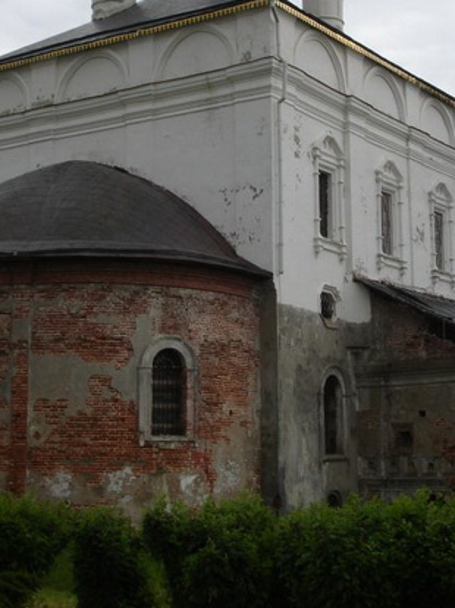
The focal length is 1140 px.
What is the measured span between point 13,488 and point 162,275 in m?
3.13

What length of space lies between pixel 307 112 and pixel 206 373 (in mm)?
4599

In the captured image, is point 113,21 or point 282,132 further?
point 113,21

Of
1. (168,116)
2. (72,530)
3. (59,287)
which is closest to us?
(72,530)

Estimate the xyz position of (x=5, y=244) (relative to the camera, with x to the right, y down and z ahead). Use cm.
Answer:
(-277, -74, 1420)

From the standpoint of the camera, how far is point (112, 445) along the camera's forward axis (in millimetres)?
13918

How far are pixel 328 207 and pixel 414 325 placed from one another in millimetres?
2216

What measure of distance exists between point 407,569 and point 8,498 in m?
4.05

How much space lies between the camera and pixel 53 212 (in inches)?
580

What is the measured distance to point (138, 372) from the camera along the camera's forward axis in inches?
556

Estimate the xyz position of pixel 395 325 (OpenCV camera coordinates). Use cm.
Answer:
(257, 32, 1747)

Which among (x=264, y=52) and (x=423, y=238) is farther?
(x=423, y=238)

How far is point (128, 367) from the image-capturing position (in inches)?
554

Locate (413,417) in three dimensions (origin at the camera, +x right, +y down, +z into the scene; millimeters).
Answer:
(2731, 1666, 16876)

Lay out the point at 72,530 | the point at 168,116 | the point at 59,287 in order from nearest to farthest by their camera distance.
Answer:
the point at 72,530, the point at 59,287, the point at 168,116

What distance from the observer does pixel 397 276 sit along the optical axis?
62.2 ft

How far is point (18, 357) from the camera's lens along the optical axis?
1393 centimetres

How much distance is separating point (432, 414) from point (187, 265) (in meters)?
4.60

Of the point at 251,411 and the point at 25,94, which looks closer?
the point at 251,411

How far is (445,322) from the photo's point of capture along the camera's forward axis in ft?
54.8

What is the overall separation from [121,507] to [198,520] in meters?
5.92

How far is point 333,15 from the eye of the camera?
21.4m

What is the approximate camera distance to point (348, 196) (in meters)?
17.8
